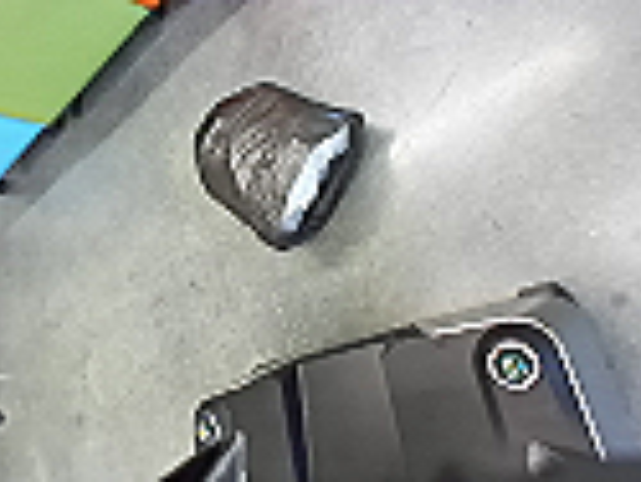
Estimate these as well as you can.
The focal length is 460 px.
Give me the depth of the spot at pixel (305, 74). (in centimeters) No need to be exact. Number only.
107

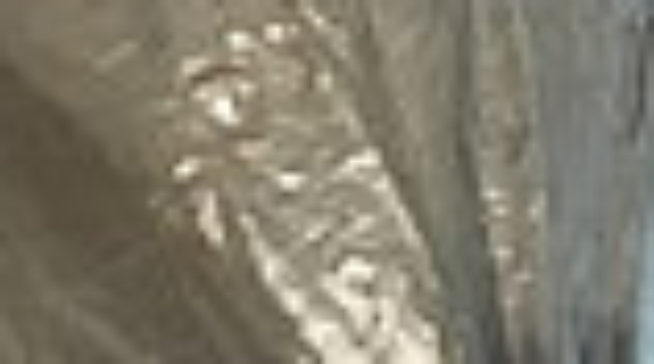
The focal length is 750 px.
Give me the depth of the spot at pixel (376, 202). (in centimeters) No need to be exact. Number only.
12

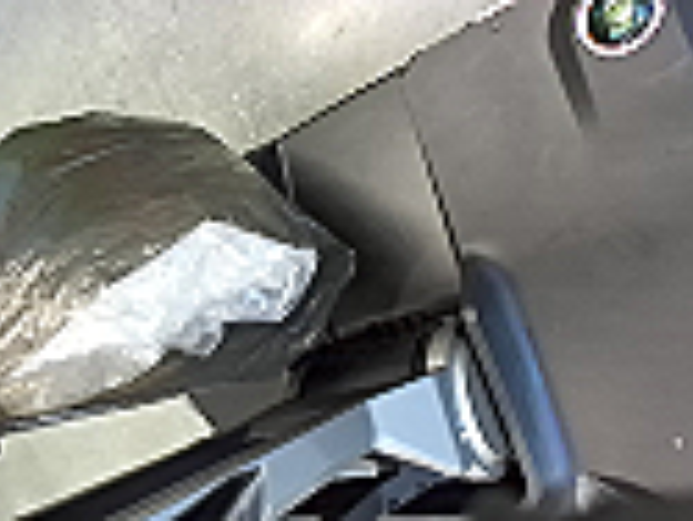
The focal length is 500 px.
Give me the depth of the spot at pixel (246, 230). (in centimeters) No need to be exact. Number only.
35

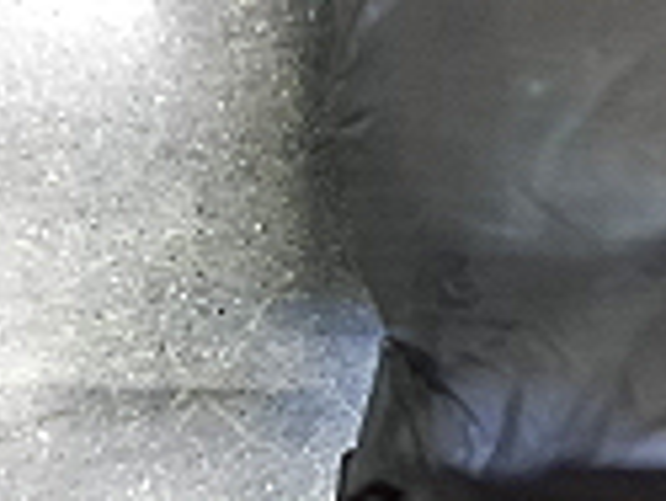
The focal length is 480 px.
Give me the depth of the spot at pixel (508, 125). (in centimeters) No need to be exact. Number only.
11

